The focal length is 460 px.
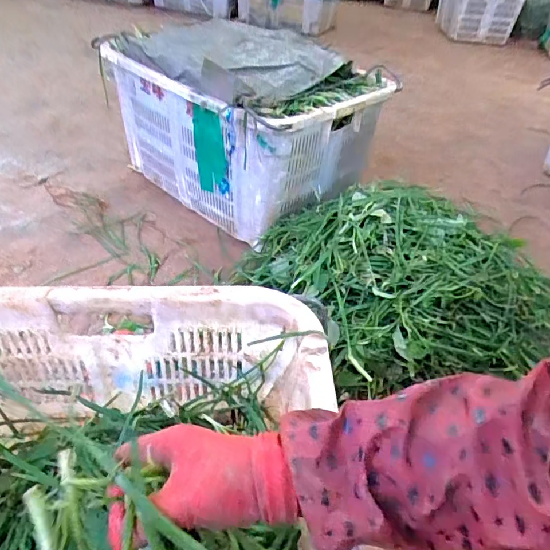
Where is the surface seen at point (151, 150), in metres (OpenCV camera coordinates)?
(-0.335, -0.338, 1.239)

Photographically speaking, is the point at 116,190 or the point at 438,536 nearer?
the point at 438,536

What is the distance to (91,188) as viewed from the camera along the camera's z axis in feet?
4.303

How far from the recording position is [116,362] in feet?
1.817

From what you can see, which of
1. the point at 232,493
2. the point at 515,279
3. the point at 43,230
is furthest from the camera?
the point at 43,230

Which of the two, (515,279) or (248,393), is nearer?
(248,393)

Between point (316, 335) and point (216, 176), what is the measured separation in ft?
2.299

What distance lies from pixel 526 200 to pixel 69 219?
134.2 cm

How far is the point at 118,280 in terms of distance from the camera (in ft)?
3.442

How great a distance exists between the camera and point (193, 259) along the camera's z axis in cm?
109.7

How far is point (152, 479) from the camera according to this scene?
0.962 feet

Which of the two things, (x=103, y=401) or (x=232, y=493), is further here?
(x=103, y=401)

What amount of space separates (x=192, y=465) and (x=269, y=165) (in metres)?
0.756

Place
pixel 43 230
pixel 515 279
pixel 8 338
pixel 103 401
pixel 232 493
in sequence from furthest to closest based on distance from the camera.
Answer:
pixel 43 230 > pixel 515 279 > pixel 103 401 > pixel 8 338 > pixel 232 493

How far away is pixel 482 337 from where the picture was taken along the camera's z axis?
856 millimetres

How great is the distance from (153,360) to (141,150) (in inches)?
34.81

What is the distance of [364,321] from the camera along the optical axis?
2.669 ft

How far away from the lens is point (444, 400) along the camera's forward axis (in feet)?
1.034

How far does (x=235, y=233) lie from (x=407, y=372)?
570 mm

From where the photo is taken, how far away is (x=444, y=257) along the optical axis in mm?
863

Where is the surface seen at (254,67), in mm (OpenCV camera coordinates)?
(-47, -480, 1058)

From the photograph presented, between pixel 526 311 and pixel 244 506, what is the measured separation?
2.816 feet

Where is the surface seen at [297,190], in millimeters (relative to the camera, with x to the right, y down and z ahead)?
(50, -192, 1039)
